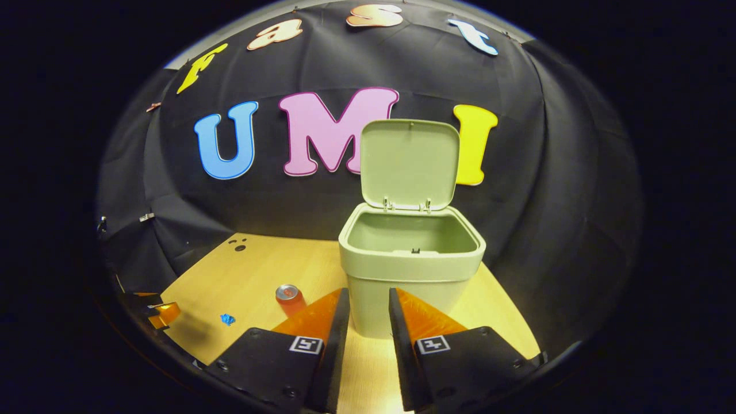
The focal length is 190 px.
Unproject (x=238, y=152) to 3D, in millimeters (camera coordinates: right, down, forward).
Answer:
(-431, -226, 470)

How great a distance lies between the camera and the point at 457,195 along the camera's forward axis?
54.9cm

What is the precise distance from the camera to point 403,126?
0.979 feet

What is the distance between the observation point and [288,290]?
0.327 m

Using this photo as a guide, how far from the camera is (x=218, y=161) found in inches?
18.53

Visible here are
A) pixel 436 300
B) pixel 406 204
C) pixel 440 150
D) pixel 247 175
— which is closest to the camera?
pixel 436 300

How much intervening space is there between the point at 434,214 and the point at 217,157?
0.719 m

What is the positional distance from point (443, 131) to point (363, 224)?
10.05 inches

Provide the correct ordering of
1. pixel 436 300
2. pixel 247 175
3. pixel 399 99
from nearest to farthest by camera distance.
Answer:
pixel 436 300 → pixel 399 99 → pixel 247 175

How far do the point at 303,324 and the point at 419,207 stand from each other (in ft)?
1.016

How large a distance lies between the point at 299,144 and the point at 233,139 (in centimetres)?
25.6

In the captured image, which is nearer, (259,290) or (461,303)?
(461,303)

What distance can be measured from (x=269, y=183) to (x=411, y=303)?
60.4cm

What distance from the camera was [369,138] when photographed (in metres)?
0.315

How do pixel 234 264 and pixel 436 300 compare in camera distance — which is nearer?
pixel 436 300

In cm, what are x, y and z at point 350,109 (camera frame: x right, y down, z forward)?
(-4.8, -31.9, 42.8)

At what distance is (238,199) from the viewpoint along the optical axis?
0.594 m

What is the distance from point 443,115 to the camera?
0.420 m

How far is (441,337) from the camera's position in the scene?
63 mm

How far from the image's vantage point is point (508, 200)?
53.9 centimetres

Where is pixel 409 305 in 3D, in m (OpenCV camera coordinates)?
(0.030, 0.075, 0.113)

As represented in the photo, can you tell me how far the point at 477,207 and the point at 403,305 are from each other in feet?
1.926

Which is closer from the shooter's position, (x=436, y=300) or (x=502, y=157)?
(x=436, y=300)
